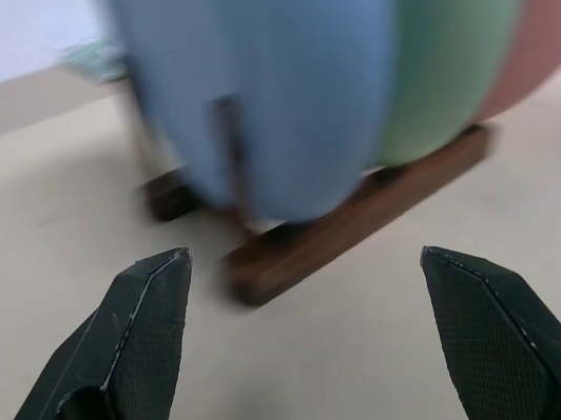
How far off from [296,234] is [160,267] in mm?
121

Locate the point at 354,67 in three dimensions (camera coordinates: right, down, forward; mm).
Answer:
(21, -40, 120)

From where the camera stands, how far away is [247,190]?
171 mm

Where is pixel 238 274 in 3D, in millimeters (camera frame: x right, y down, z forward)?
(-19, 29, 186)

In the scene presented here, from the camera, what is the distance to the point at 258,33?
11.8 cm

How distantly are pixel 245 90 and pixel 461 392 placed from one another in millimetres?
104

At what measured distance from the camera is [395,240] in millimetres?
220

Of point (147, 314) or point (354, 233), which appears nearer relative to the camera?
point (147, 314)

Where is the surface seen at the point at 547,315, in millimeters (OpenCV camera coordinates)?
(43, 17, 67)

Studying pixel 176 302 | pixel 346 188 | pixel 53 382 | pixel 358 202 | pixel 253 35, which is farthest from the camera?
pixel 358 202

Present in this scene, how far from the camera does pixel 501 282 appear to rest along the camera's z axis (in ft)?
0.244

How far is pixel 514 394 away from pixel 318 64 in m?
0.092

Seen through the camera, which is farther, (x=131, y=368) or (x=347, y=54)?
(x=347, y=54)

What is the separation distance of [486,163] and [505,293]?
228mm

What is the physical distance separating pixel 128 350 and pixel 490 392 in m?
0.062

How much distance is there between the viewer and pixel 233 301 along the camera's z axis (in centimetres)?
19.3

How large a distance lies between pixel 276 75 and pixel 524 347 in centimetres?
9.4

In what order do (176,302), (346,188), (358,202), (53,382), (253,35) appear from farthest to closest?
(358,202) > (346,188) > (253,35) > (176,302) > (53,382)

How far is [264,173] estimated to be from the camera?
15.7cm

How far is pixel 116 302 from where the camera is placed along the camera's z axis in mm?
69

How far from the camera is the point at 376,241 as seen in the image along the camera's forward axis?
0.724ft

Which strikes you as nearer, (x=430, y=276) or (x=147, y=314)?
(x=147, y=314)

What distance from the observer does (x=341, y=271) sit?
0.205 meters
